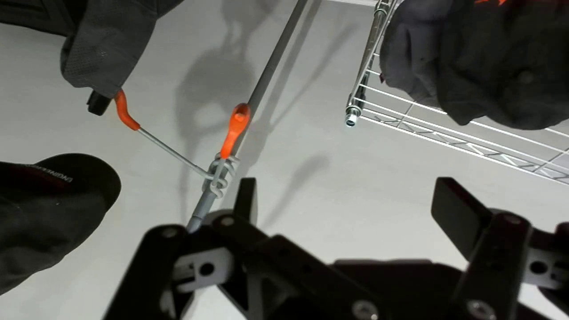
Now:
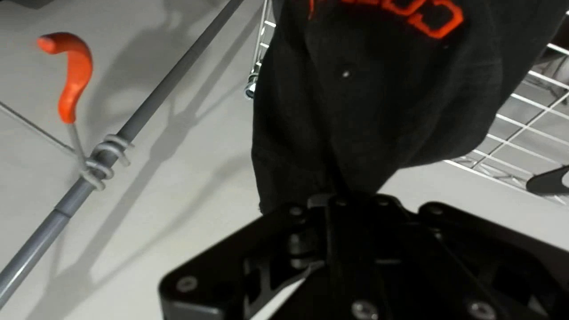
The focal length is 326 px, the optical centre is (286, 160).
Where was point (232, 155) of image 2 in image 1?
[308, 158]
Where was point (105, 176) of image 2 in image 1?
[221, 186]
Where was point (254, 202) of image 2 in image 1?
[331, 198]
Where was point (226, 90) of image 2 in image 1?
[292, 97]
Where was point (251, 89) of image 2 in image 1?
[352, 119]
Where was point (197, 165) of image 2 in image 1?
[279, 168]
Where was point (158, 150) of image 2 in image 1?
[244, 156]
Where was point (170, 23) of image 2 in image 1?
[233, 34]
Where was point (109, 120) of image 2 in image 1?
[201, 133]
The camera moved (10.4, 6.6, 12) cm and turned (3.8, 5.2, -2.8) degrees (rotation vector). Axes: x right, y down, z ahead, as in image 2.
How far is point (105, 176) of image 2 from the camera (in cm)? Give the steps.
In image 1: (221, 186)
Lens distortion: small
With the camera's turn undone = (221, 186) rotated by (-3.8, -5.2, 2.8) degrees = (187, 205)
Shift in x = 187 − 105 = 82 px
Pixels from centre = 187 − 286 = -99 px
Depth = (focal length × move right − pixels from centre × move ahead) / shift = (326 × 10.4 − (-99) × 12) / 82 = (3390.4 − (-1188)) / 82 = 4578.4 / 82 = 55.8 cm
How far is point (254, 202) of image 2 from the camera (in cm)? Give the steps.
In image 1: (331, 198)
Lens distortion: small
With the camera's turn undone = (331, 198) rotated by (-3.8, -5.2, 2.8) degrees = (299, 221)
Shift in x = 299 − 254 = 45 px
Pixels from centre = 299 − 286 = 13 px
Depth = (focal length × move right − pixels from centre × move ahead) / shift = (326 × 10.4 − 13 × 12) / 45 = (3390.4 − 156) / 45 = 3234.4 / 45 = 71.9 cm
